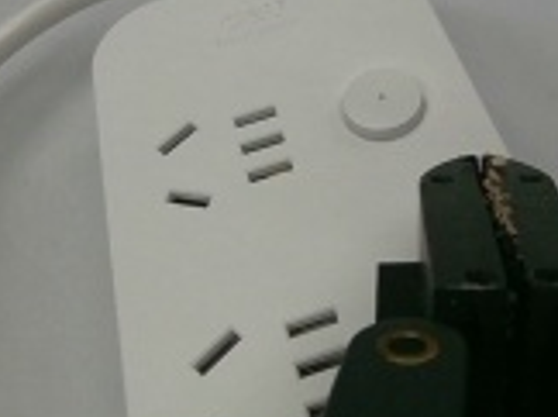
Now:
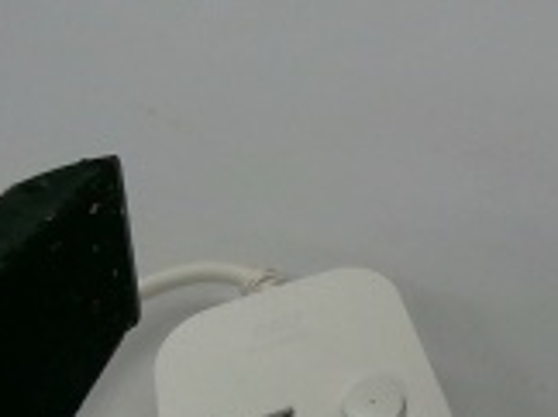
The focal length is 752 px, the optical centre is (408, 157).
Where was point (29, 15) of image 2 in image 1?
out of view
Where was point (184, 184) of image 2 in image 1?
out of view
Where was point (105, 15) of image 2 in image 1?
out of view
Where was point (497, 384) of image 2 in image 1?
[536, 106]
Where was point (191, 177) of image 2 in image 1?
out of view
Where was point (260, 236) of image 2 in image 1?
out of view
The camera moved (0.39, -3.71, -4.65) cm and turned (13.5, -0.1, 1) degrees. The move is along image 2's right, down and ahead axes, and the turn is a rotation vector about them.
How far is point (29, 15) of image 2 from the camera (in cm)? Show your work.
Match in image 1: out of view, so can't triangulate
Estimated depth ≈ 42.2 cm
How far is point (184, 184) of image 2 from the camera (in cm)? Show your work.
Match in image 1: out of view, so can't triangulate
Estimated depth ≈ 29.5 cm
